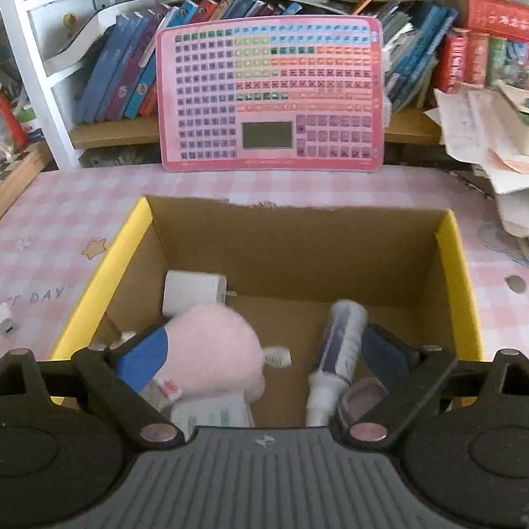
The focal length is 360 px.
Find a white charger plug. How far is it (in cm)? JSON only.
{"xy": [194, 292], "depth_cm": 30.1}
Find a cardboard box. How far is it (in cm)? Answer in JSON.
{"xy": [457, 269], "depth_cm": 20.1}
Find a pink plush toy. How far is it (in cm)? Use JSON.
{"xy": [218, 347], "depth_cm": 22.6}
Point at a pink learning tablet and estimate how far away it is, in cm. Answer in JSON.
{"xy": [273, 92], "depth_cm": 44.7}
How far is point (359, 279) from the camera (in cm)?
28.9
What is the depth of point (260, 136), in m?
0.472
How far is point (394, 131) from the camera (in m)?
0.467
